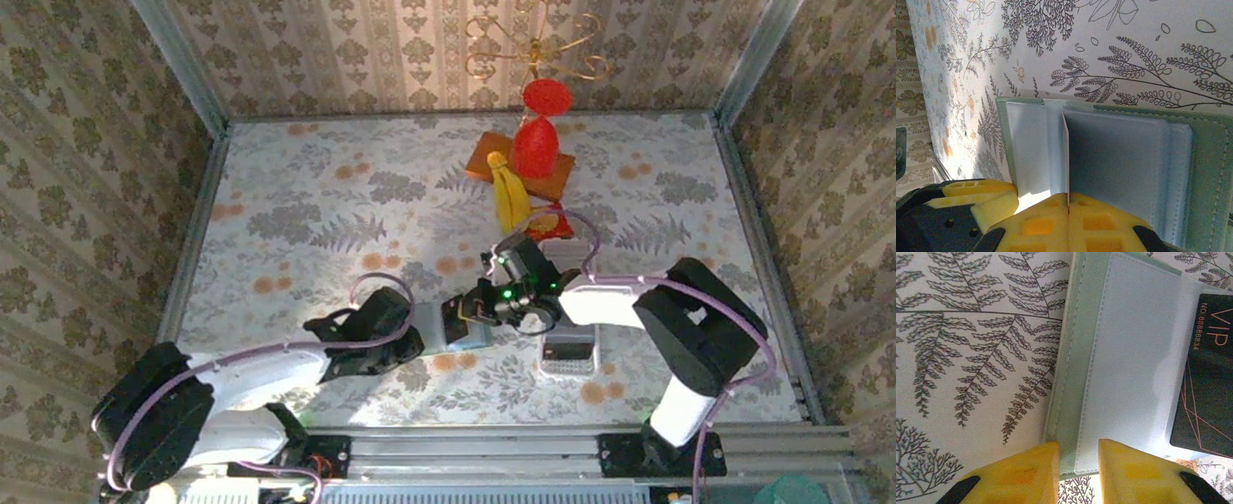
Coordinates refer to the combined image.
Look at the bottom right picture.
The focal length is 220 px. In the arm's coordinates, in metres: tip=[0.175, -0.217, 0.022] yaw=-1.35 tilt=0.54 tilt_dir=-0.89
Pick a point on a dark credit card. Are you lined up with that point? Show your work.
Dark credit card: at (1214, 376)
Going straight down, the gripper lands at: (1072, 444)
Offset right in the image ≈ 0.076 m
Offset up in the image ≈ 0.026 m
Image right, in the arm's axes = (cos(yaw), sin(yaw)) = (cos(-1.35), sin(-1.35)) = (0.219, -0.976)
Image up, in the arm's axes = (-sin(yaw), cos(yaw)) = (0.976, 0.219)
Move = offset right · image right + offset up · image up = 0.076 · (0.219, -0.976) + 0.026 · (0.976, 0.219) = (0.042, -0.068) m
Goal = tip + move = (0.175, -0.217) + (0.042, -0.068) = (0.217, -0.285) m
Distance to move = √(0.042² + (-0.068)²) = 0.080 m
Lined up (within 0.02 m)? 0.080 ≥ 0.02, so no
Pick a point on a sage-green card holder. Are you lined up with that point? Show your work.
Sage-green card holder: at (1128, 349)
Going straight down, the gripper lands at: (1072, 444)
Offset right in the image ≈ 0.029 m
Offset up in the image ≈ 0.043 m
Image right, in the arm's axes = (cos(yaw), sin(yaw)) = (cos(-1.35), sin(-1.35)) = (0.219, -0.976)
Image up, in the arm's axes = (-sin(yaw), cos(yaw)) = (0.976, 0.219)
Move = offset right · image right + offset up · image up = 0.029 · (0.219, -0.976) + 0.043 · (0.976, 0.219) = (0.048, -0.019) m
Goal = tip + move = (0.175, -0.217) + (0.048, -0.019) = (0.223, -0.236) m
Distance to move = √(0.048² + (-0.019)²) = 0.052 m
Lined up (within 0.02 m)? 0.052 ≥ 0.02, so no
